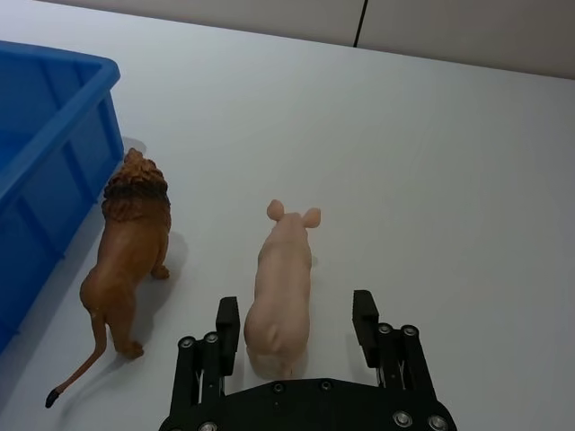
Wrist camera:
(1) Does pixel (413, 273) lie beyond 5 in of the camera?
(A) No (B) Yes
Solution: B
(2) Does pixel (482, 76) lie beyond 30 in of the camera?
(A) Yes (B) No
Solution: B
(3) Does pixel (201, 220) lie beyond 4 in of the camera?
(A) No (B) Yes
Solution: B
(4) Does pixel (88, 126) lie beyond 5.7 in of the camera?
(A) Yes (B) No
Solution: A
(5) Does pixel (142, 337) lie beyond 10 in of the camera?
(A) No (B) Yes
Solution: A
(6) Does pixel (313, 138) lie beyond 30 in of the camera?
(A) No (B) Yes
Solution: A
